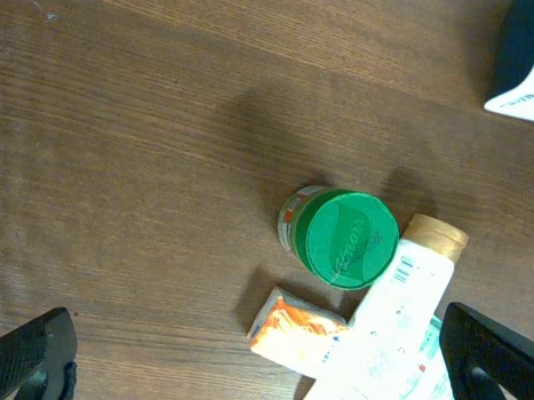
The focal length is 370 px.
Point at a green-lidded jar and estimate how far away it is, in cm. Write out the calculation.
Position in the image: (336, 223)
Edges: (310, 269), (367, 193)
Size in pixels = √((367 − 310)² + (269 − 193)²) = 95 px
Physical size ≈ 6.2 cm
Depth = focal length × physical size ÷ size in pixels = 370 × 6.2 ÷ 95 = 24.1 cm
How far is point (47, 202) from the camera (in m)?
0.287
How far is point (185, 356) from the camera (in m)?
0.315
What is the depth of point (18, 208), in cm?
28.4
